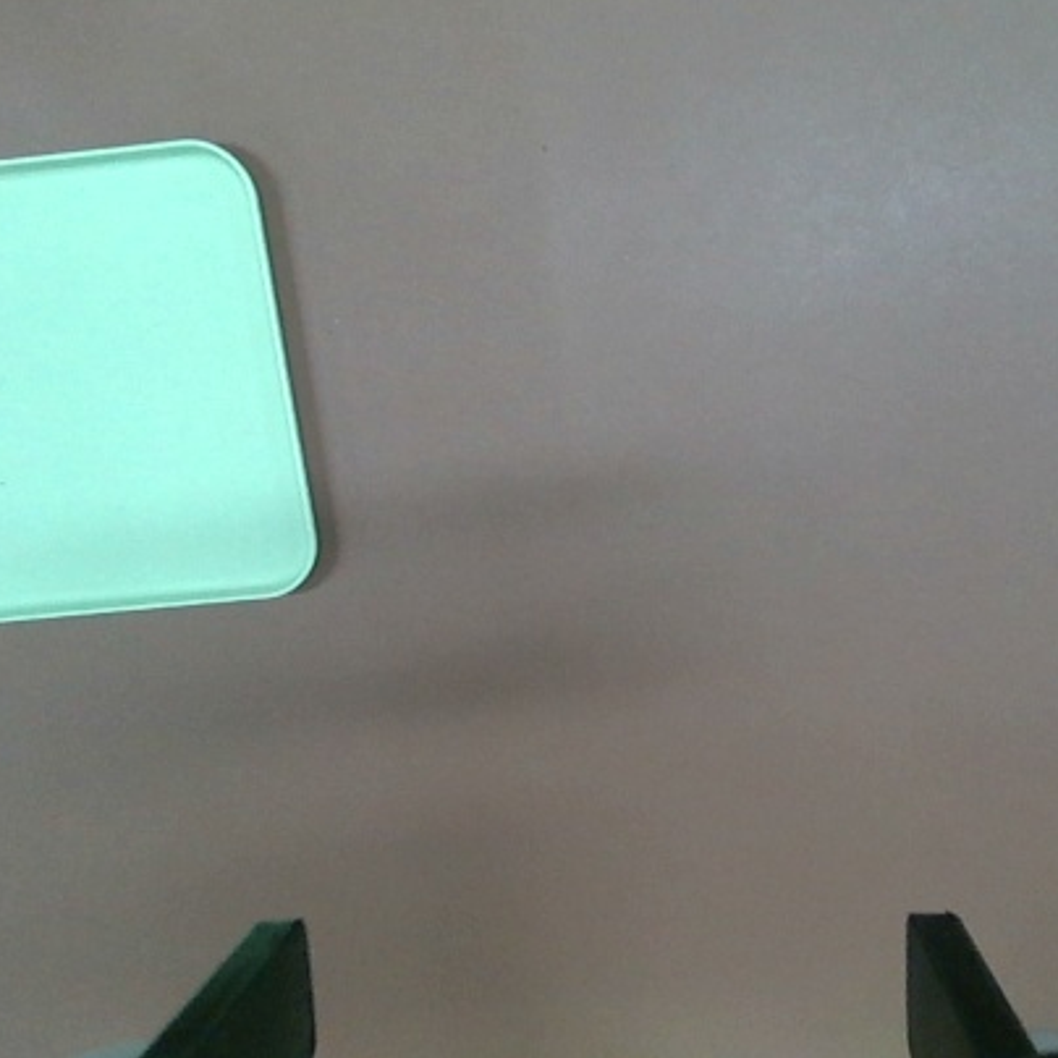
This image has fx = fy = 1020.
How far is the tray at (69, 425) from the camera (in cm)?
59.9
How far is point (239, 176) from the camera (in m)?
0.569
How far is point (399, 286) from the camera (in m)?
0.585
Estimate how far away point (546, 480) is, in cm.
60.8
